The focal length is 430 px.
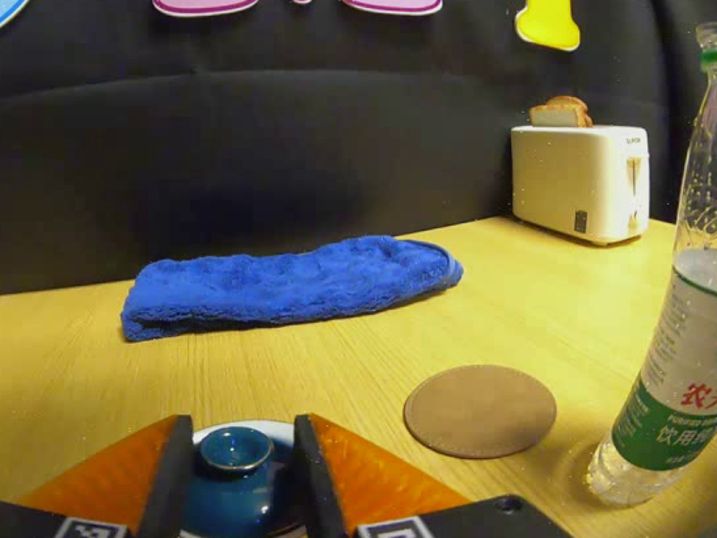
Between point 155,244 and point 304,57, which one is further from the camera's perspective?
point 155,244

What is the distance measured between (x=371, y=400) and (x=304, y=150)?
33.5cm

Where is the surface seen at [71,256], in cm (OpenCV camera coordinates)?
(-34.8, -1.1, 43.5)

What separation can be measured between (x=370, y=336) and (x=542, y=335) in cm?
14.7

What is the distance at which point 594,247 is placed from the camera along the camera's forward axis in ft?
1.689

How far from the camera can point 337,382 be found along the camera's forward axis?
0.291 metres

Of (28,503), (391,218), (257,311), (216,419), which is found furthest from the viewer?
(391,218)

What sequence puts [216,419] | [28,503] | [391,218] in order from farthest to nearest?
[391,218], [216,419], [28,503]

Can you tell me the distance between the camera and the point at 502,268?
474 millimetres

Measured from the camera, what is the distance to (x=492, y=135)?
578mm

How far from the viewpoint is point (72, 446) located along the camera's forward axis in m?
0.201

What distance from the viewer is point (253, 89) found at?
0.409 m

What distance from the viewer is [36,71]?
11.43 inches

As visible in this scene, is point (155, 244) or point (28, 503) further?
point (155, 244)

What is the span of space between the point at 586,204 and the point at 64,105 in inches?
24.93

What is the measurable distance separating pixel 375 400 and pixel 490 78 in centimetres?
50.1

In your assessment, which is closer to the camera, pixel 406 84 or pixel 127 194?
pixel 127 194

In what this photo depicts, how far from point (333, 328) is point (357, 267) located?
11.5cm

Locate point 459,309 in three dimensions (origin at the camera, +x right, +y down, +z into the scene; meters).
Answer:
(0.096, 0.043, 0.388)

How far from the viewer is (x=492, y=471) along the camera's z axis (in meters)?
0.191

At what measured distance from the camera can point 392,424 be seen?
24.0cm

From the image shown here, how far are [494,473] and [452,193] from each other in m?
0.481

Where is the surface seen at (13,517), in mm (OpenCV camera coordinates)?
(-65, 65, 52)
